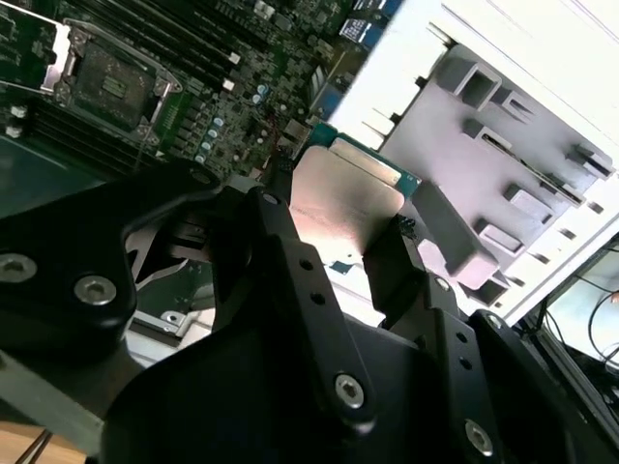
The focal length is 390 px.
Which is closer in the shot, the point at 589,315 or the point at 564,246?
the point at 564,246

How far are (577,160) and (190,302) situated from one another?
0.384m

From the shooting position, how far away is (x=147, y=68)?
0.326 meters

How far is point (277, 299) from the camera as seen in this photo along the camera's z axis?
79 millimetres

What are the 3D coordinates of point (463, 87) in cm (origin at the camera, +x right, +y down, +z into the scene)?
(14.1, -12.9, 34.4)

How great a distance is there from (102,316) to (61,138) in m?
0.365

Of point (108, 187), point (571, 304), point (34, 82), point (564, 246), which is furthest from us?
point (571, 304)

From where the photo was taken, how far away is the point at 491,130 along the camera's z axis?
350mm

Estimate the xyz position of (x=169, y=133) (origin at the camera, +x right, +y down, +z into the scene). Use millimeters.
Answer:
(-128, -89, 354)

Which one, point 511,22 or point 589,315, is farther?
point 589,315

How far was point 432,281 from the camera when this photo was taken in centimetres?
11.8

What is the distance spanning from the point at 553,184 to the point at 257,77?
1.001 ft

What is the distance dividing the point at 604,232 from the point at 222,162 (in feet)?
1.437

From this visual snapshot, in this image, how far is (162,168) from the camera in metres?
0.102

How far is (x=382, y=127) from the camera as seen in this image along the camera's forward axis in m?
0.378

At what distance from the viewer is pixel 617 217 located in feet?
1.419

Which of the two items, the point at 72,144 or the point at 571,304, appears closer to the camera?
the point at 72,144

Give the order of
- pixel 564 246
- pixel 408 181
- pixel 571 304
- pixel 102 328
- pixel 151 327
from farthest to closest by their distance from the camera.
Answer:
pixel 571 304 → pixel 564 246 → pixel 151 327 → pixel 408 181 → pixel 102 328

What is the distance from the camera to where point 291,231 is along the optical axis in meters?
0.100

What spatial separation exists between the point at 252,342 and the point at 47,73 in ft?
1.156

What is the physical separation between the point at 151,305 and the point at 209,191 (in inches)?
7.94

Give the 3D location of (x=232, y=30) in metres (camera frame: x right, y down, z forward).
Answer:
(-0.062, -0.165, 0.314)

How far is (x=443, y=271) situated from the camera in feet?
1.483
